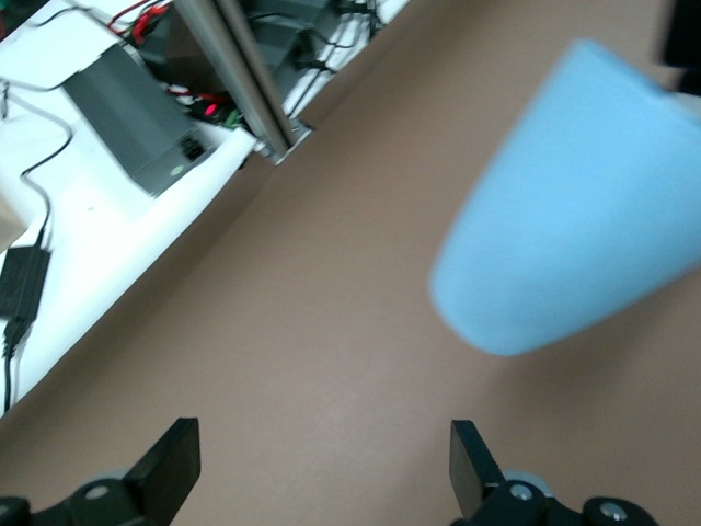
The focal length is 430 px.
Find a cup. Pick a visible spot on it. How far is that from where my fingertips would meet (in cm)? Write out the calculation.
Where the fingertips would meet: at (327, 428), depth ≈ 16.4 cm
Cup: at (579, 219), depth ≈ 15.2 cm
Ahead = object depth − fingertip depth = 15.2 − 16.4 = -1.2 cm
Right of the fingertips ≈ 9.2 cm
Down from the fingertips ≈ -8.0 cm
Straight-line distance = √(ahead² + right² + down²) = √((-1.2)² + 9.2² + (-8.0)²) = 12.3 cm
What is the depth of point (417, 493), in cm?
44.3
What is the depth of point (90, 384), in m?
0.546
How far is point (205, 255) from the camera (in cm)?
58.0
